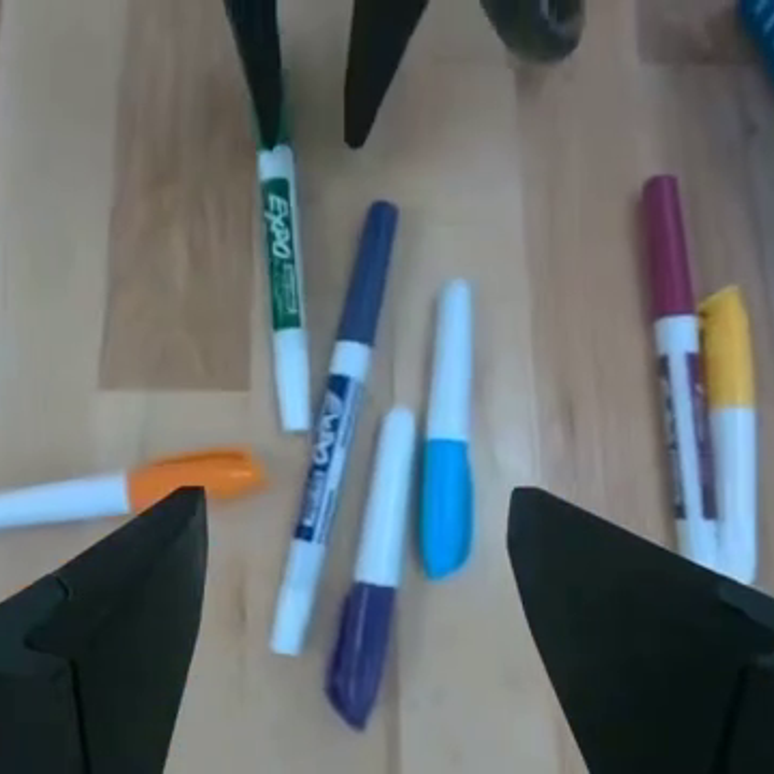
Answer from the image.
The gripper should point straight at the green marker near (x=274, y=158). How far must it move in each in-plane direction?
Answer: 0.7 inches left; 1.9 inches up
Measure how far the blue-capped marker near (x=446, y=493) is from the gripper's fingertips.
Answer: Roughly 3.7 inches
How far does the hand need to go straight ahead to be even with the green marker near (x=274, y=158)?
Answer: Roughly 5.2 inches
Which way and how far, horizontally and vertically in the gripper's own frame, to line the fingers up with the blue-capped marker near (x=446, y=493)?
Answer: 1.2 inches right; 1.6 inches down
